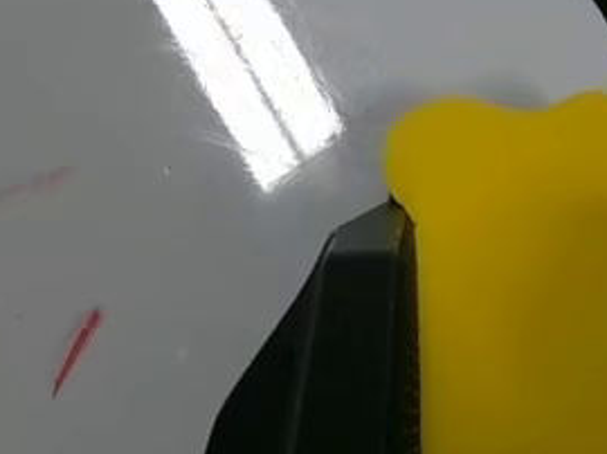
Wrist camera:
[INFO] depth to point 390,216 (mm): 92
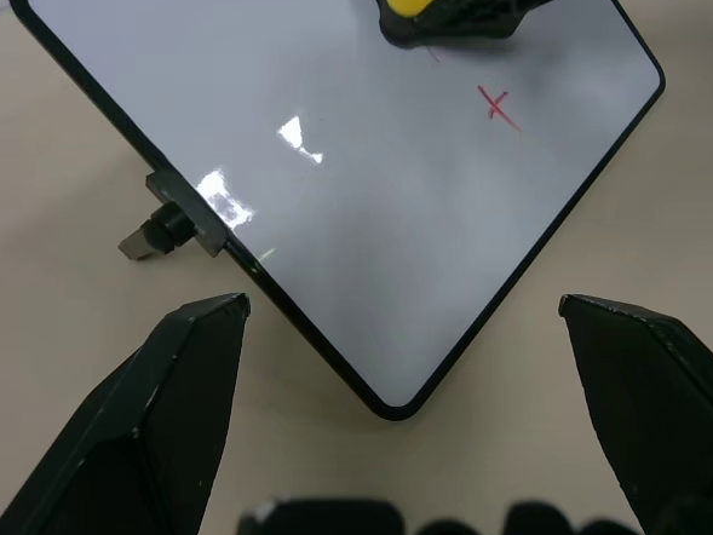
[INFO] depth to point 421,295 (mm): 161
